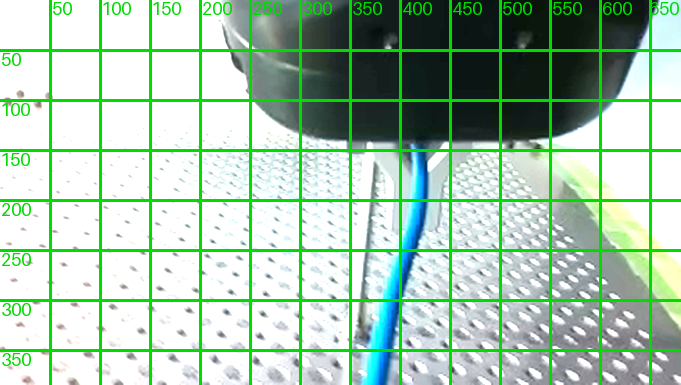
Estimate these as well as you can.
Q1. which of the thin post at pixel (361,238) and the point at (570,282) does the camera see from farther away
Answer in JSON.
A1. {"answer": "point at (570,282)"}

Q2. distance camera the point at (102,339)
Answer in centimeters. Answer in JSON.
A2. {"answer_cm": 31.2}

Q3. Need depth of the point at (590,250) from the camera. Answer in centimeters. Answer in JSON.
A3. {"answer_cm": 45.4}

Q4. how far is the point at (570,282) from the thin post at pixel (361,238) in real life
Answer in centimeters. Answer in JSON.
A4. {"answer_cm": 17.5}

